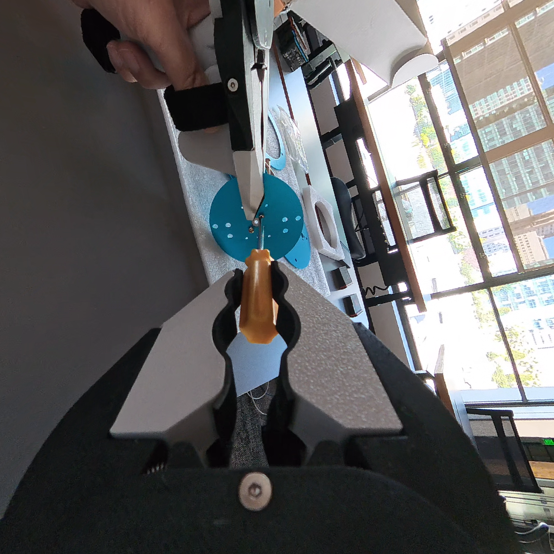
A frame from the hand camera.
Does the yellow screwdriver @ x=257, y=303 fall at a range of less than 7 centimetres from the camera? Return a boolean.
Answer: False
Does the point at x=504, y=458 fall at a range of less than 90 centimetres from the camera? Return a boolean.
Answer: False
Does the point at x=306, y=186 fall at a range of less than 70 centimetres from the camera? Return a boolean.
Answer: True
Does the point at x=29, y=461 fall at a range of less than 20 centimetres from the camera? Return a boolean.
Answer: True
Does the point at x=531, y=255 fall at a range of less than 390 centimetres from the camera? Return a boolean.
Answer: True
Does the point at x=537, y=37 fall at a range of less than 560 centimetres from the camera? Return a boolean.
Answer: True
